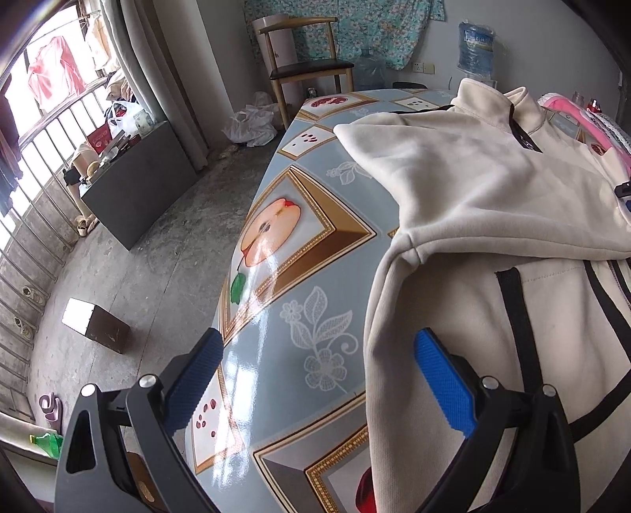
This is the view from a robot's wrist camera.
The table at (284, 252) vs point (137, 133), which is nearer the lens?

the table at (284, 252)

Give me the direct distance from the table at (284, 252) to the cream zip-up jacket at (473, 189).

14.9 cm

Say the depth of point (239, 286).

17.4 cm

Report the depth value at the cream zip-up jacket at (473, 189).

14.7 cm

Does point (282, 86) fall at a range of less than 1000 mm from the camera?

no

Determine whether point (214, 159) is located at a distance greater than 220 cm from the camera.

no

